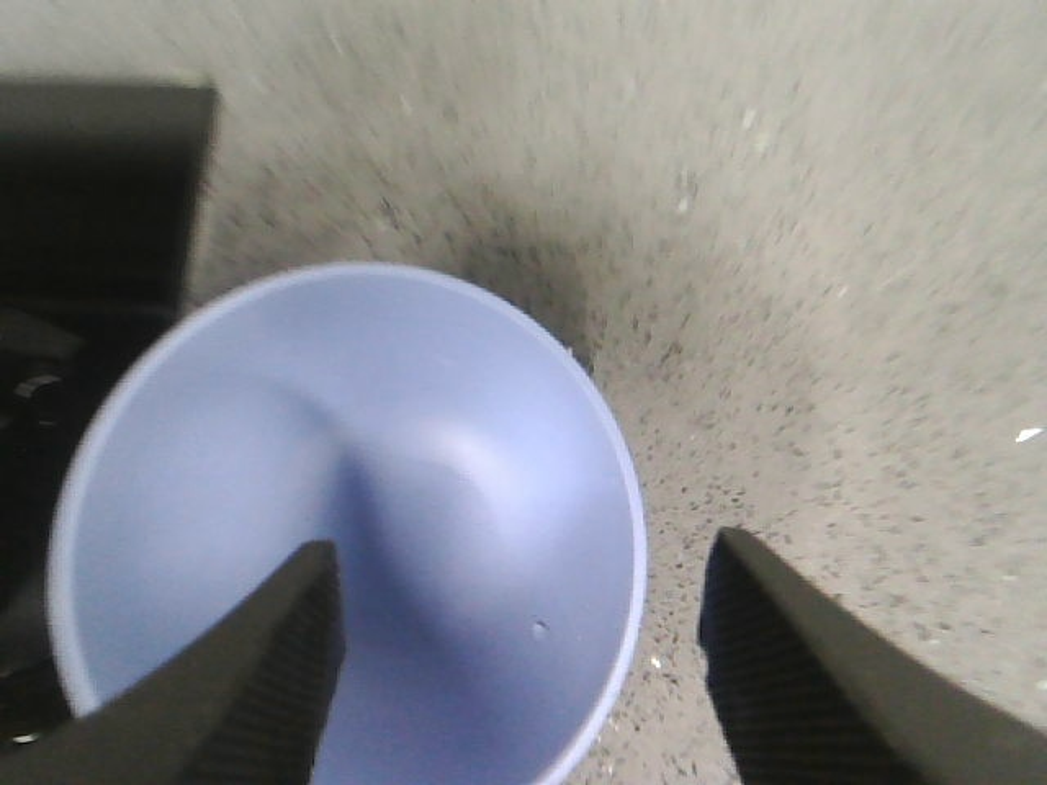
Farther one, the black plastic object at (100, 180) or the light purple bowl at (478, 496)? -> black plastic object
